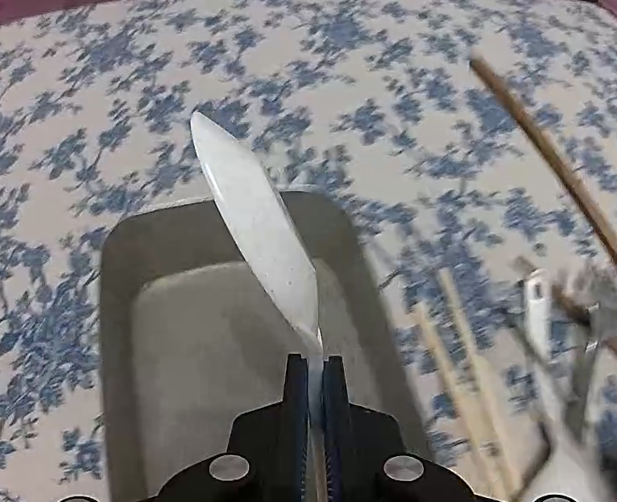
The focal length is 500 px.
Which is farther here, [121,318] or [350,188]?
[350,188]

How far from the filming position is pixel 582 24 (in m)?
0.55

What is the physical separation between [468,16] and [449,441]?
485 mm

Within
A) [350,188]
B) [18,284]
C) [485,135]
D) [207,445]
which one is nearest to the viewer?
[207,445]

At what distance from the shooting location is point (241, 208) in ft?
0.37

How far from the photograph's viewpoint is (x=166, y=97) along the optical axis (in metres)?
0.38

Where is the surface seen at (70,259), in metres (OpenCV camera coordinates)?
(-0.146, 0.005, 0.280)

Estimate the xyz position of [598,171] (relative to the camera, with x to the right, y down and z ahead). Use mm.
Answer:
(240, -66, 357)

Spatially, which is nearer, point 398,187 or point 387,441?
point 387,441

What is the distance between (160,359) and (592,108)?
441 mm

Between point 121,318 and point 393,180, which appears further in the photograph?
point 393,180

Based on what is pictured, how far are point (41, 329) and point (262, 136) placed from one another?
0.20 m

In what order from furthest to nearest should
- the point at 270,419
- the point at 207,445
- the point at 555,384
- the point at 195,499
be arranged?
1. the point at 555,384
2. the point at 207,445
3. the point at 270,419
4. the point at 195,499

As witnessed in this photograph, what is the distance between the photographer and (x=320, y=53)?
1.425ft

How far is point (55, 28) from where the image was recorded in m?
0.47

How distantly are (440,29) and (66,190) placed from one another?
15.93 inches

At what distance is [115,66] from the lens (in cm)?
41.5

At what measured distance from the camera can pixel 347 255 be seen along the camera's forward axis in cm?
24.8

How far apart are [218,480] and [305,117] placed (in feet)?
1.07

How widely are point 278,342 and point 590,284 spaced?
0.20 m

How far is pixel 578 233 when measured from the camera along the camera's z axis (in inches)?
12.31

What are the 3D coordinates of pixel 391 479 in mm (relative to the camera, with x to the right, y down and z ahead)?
(14, 39, 77)

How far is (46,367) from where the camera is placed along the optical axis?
0.24 meters
